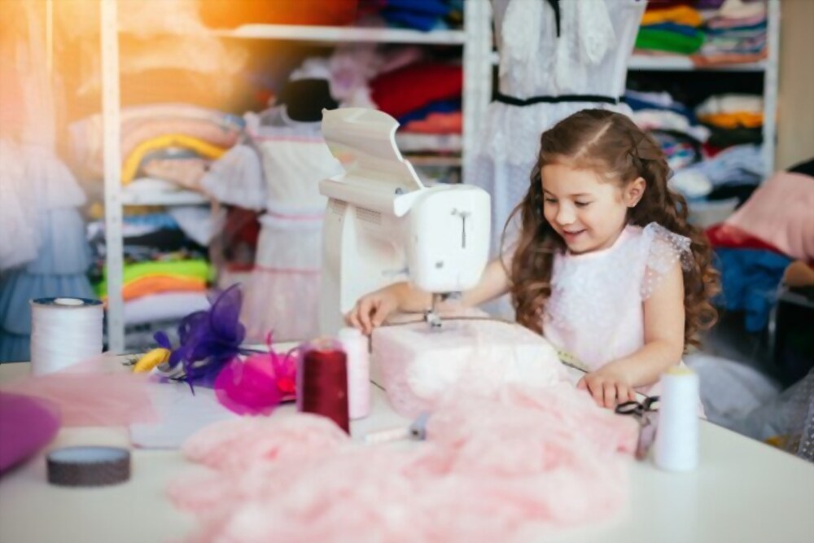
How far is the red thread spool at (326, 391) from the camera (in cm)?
162.6
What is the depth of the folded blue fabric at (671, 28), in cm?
416.4
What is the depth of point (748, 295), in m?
3.613
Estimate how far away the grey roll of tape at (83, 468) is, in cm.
144.1
